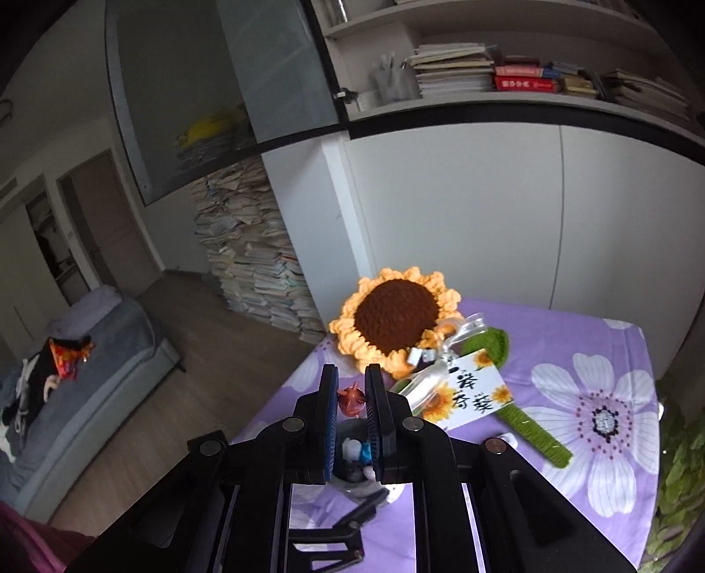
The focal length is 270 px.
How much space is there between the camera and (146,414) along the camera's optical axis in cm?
107.6

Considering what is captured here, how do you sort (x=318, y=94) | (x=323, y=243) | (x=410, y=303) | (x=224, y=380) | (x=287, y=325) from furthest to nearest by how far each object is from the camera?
(x=287, y=325) > (x=224, y=380) > (x=323, y=243) > (x=318, y=94) > (x=410, y=303)

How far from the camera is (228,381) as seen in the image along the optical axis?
1190mm

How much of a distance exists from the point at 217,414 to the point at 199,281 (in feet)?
5.86

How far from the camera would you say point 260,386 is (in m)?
1.13

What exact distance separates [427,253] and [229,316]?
4.707 ft

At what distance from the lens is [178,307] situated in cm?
206.1

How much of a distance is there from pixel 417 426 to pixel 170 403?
4.928 ft

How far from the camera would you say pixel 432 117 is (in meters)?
0.48

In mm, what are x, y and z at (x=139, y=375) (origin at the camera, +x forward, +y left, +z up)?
(1067, 1098, -385)

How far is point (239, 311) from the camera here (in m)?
1.68

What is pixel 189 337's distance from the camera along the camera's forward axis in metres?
1.61

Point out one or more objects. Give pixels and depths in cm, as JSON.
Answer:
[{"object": "white card", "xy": [472, 397], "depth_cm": 28.8}]

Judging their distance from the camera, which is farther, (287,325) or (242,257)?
(287,325)

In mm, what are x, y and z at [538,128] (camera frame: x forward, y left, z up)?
(359, -374, 343)

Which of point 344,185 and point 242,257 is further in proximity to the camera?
point 242,257

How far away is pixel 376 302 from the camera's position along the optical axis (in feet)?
1.33

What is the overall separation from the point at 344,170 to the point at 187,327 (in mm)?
1689
